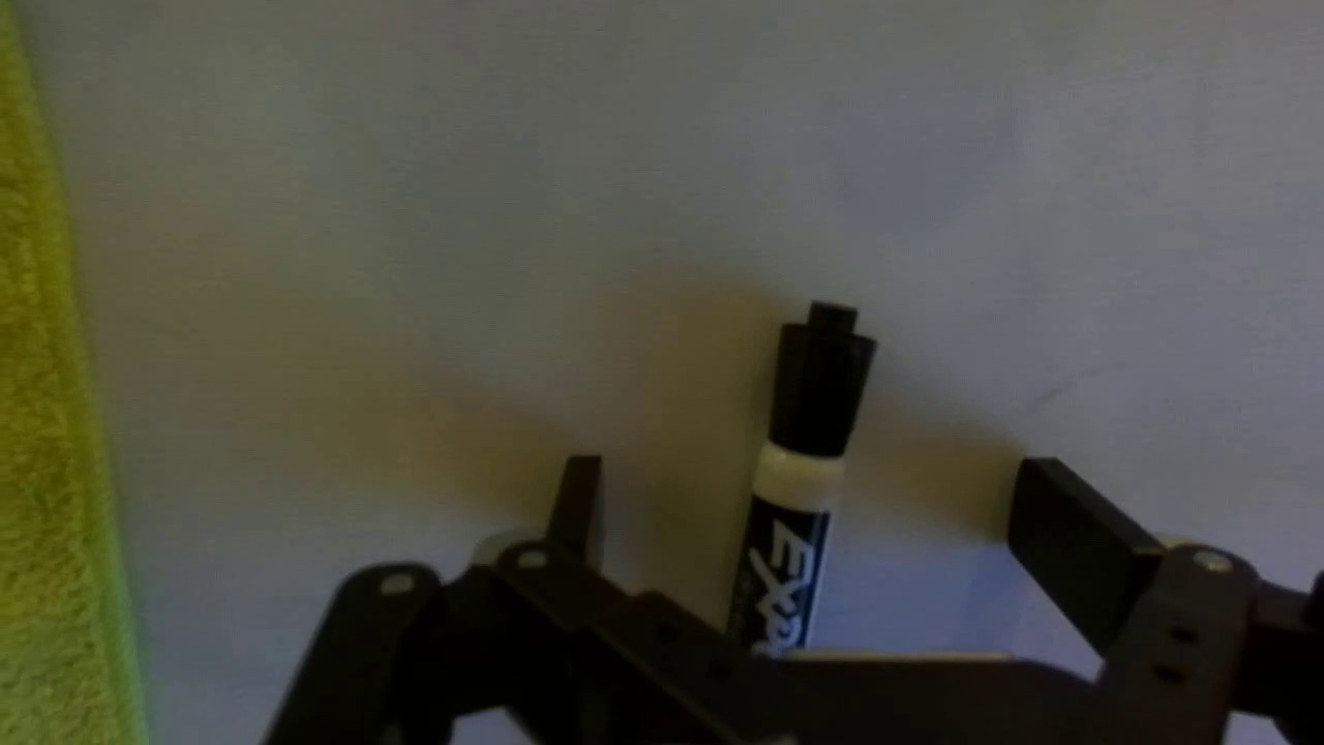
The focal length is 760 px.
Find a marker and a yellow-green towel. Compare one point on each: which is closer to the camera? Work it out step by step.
Marker: at (824, 355), depth ≈ 14.1 cm
Yellow-green towel: at (70, 702), depth ≈ 17.2 cm
Depths: 14.1 < 17.2
Answer: marker
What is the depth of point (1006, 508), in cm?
16.2
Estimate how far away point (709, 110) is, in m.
0.147
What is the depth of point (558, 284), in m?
0.154
